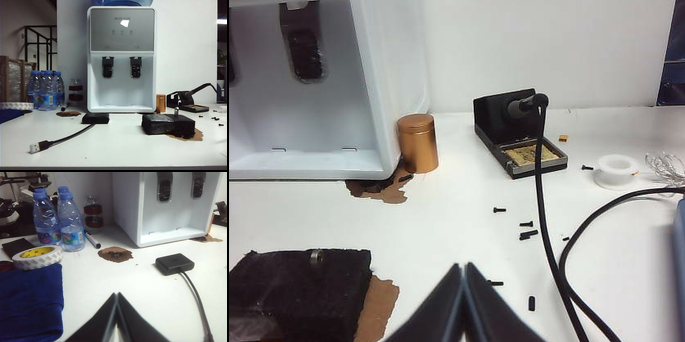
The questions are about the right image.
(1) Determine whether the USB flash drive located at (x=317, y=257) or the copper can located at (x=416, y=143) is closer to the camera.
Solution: The USB flash drive.
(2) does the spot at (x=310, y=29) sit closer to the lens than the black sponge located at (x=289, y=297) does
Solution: No.
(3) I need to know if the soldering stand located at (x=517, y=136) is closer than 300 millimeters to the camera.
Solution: No.
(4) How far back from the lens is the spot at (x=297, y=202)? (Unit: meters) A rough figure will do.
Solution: 0.43 meters.
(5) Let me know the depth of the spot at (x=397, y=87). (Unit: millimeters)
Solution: 467 millimeters.
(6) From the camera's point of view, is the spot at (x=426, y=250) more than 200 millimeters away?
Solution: Yes.
